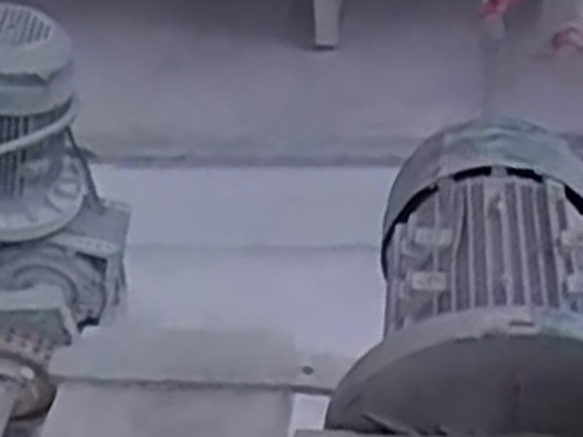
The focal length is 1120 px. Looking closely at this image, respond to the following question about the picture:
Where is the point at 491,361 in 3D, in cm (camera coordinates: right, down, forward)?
(9.5, 6.8, 52.6)

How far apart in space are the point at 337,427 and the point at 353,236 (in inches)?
53.62

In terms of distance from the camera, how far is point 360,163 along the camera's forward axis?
201.3 cm

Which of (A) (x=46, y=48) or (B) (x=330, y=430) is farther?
(A) (x=46, y=48)

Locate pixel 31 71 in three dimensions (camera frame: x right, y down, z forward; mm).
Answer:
(-281, -159, 1237)

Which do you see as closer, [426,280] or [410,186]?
[426,280]

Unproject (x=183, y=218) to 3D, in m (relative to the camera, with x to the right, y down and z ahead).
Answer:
(-0.198, 0.001, 2.073)

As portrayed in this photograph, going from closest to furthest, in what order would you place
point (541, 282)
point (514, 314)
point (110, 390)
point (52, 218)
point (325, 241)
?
point (514, 314), point (541, 282), point (110, 390), point (52, 218), point (325, 241)

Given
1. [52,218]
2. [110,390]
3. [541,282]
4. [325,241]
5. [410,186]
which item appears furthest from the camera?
[325,241]

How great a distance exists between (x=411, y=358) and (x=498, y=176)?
0.184 m

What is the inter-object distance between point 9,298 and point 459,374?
95.8cm

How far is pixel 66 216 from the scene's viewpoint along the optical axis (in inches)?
54.47

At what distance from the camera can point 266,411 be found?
1.031 meters

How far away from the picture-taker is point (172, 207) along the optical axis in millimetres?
2091

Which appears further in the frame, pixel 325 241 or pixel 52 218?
pixel 325 241

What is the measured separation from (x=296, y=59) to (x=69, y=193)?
81.9cm

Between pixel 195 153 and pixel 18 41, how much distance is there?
90.4 cm

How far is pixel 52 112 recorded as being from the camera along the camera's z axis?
1243 mm

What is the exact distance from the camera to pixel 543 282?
1.999 feet

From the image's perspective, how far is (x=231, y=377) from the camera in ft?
3.496

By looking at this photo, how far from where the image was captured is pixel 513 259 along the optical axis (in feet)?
2.012

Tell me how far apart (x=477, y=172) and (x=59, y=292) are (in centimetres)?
84.4

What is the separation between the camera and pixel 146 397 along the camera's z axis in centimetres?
106.1
